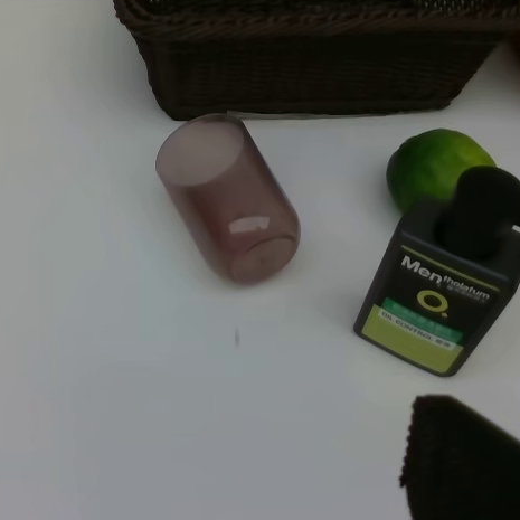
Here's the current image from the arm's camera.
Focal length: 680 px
Is the left half of the image free of the dark green bottle at pixel (453, 267)?
Answer:
yes
If the items were listed from top to bottom as they appear in the image, would the green fruit at pixel (428, 164) come after the dark green bottle at pixel (453, 267)?
Answer:
no
If this shot were displayed mirrored, like a selfie preview, is the green fruit at pixel (428, 164) on the left or right of the mauve cup at pixel (239, 217)?
Answer:
left
If the gripper was sweeping rightward in the camera view to line up with the green fruit at pixel (428, 164) and stopped now, which describes its error, stopped short or overshot?
Answer:
stopped short
Cutting the print down the middle and keeping only the right piece, would you still have most of the dark green bottle at pixel (453, 267)?
Answer:
yes
